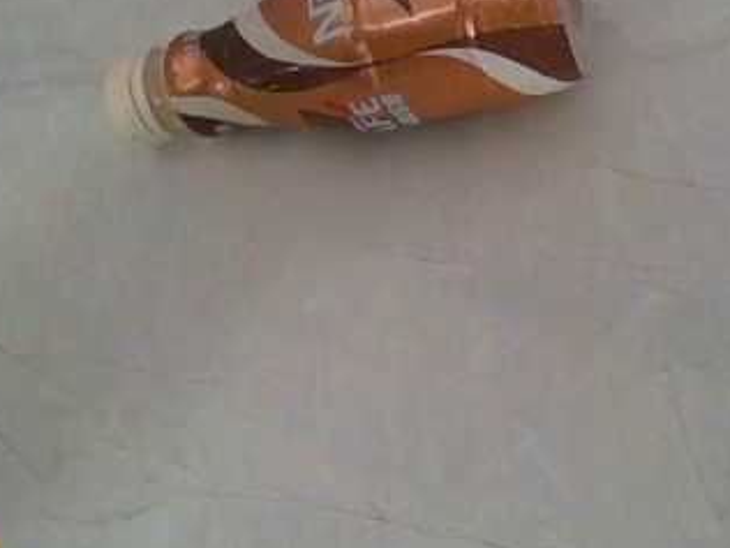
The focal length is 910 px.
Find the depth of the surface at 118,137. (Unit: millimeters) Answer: around 349 millimeters
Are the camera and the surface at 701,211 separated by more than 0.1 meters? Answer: yes
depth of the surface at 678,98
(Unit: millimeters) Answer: around 288 millimeters
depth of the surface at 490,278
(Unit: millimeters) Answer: around 283 millimeters
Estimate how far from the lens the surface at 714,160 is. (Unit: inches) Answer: around 10.9 inches
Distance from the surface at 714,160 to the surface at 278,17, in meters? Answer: around 0.144 meters
